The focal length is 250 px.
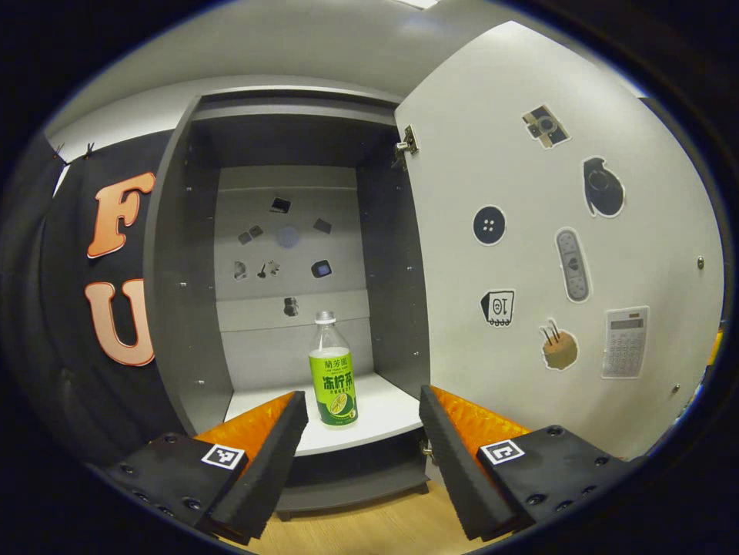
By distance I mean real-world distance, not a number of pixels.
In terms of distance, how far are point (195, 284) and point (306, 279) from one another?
0.270 meters

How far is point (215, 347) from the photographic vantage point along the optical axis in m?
0.406

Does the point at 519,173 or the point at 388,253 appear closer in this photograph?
the point at 519,173

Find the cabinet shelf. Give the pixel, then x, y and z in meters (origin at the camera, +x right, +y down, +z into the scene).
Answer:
(384,412), at (0.028, 0.260, 0.359)

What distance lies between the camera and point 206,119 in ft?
0.809

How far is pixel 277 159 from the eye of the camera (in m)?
0.496

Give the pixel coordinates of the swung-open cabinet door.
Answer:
[560,247]

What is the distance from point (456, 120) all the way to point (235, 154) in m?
0.455

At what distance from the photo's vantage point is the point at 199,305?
34.7cm

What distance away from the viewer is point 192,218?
31.9 centimetres

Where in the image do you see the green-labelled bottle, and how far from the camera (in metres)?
(332,371), 0.311 metres

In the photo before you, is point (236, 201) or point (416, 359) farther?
point (236, 201)

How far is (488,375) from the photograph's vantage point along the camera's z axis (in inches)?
9.21

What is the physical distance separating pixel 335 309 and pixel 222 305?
0.876ft

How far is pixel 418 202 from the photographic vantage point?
345mm

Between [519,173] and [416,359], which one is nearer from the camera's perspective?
[519,173]

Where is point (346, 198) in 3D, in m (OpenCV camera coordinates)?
(-0.058, -0.234, 0.611)

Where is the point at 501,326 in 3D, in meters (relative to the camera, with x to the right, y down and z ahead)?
(0.136, 0.056, 0.222)

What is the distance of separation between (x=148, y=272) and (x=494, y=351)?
390mm

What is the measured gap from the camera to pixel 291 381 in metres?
0.520
